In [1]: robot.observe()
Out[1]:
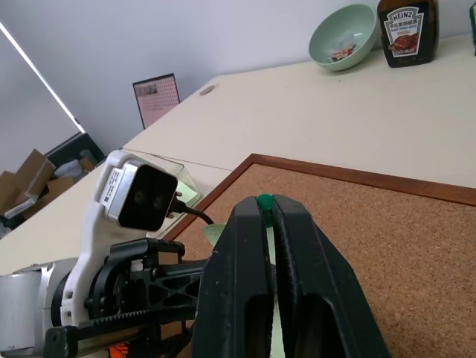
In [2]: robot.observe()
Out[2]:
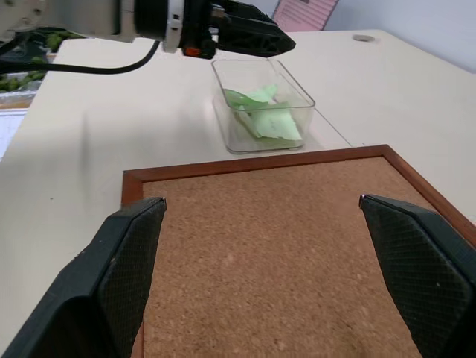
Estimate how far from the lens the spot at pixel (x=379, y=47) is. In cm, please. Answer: 69.1 centimeters
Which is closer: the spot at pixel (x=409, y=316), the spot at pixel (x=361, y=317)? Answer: the spot at pixel (x=409, y=316)
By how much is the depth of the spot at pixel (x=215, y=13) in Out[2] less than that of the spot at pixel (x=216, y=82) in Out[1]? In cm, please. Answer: 69.1 centimeters
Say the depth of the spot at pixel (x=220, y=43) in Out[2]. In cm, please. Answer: 24.4 centimeters
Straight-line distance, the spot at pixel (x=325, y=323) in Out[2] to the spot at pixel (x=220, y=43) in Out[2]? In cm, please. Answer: 22.4 centimeters
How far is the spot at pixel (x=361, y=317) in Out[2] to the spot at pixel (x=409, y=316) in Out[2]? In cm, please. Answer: 13.2 centimeters
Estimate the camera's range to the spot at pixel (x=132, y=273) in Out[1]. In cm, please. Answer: 16.0 centimeters
